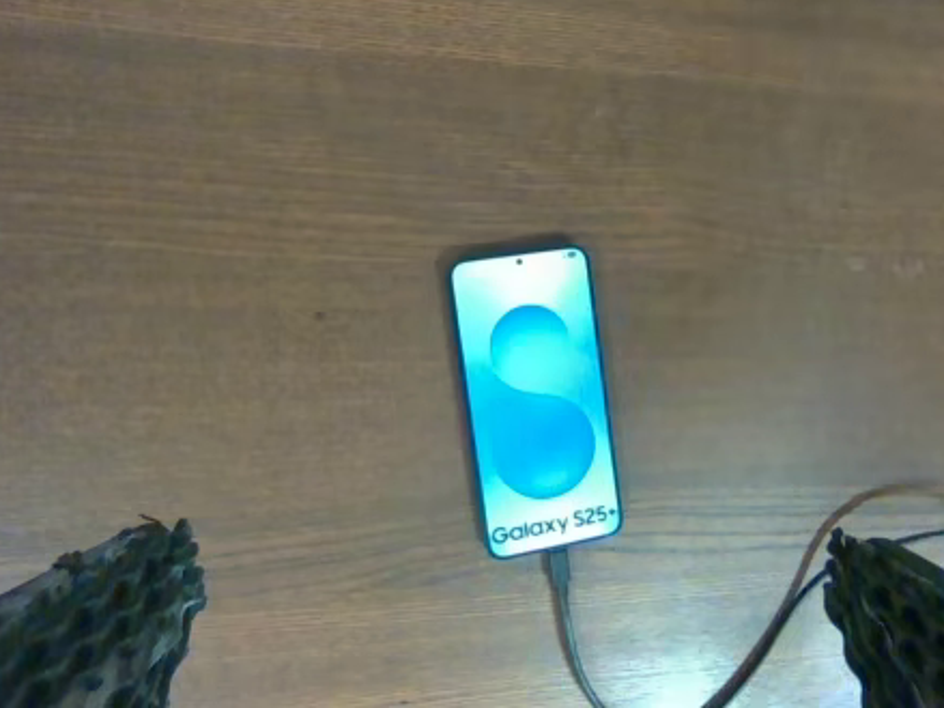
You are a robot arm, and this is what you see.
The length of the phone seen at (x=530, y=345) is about sixteen centimetres.
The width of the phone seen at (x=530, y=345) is seven centimetres.
